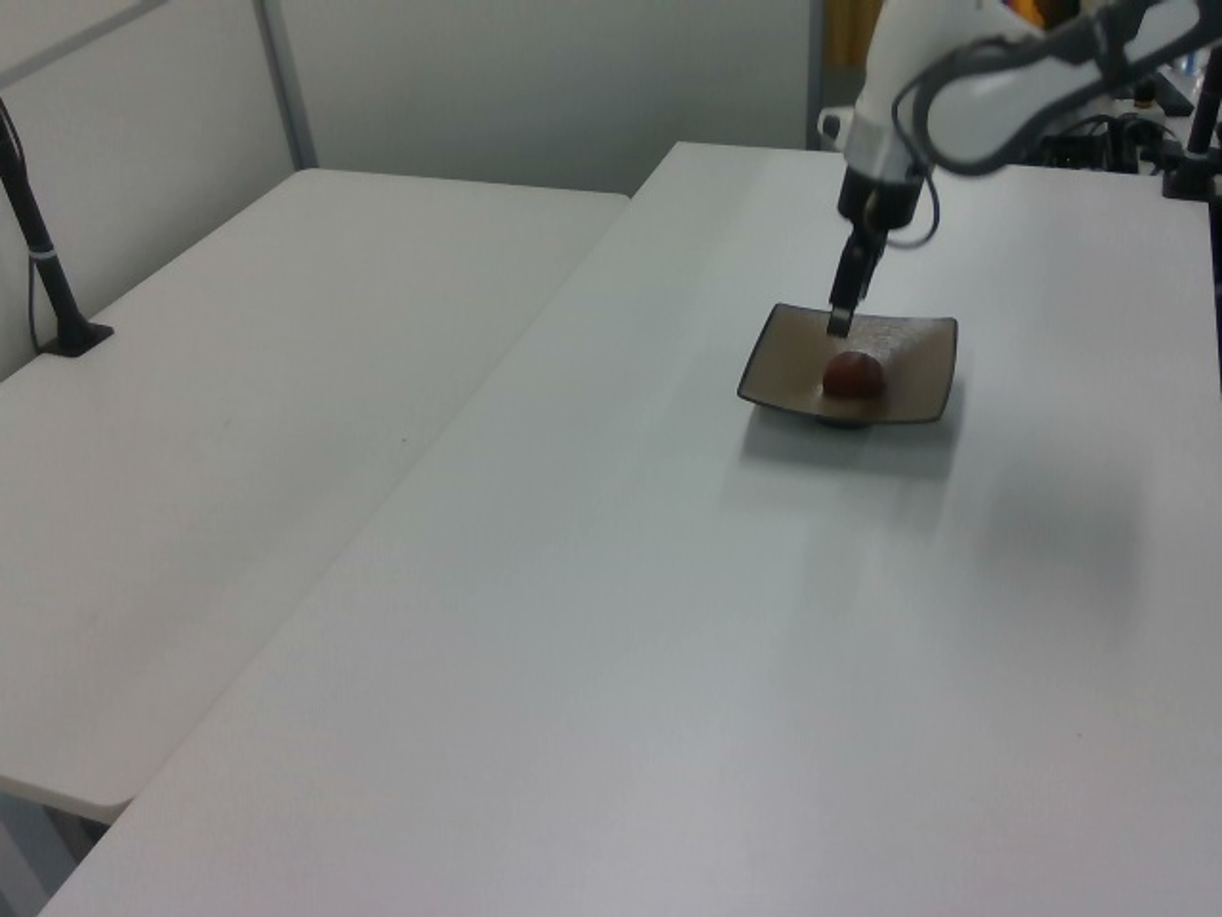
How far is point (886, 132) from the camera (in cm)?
106.2
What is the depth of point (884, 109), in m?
1.05
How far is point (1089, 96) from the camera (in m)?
0.90
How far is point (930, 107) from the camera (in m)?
0.95
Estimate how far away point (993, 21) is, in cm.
99.7
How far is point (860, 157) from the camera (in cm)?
109.0
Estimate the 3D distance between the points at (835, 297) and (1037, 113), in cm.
27.4
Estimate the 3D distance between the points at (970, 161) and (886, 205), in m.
0.16
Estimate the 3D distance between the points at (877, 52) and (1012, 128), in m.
0.17
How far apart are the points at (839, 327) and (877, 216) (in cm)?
11.8
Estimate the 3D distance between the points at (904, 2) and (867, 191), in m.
0.17
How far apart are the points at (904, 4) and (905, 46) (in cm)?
3.4
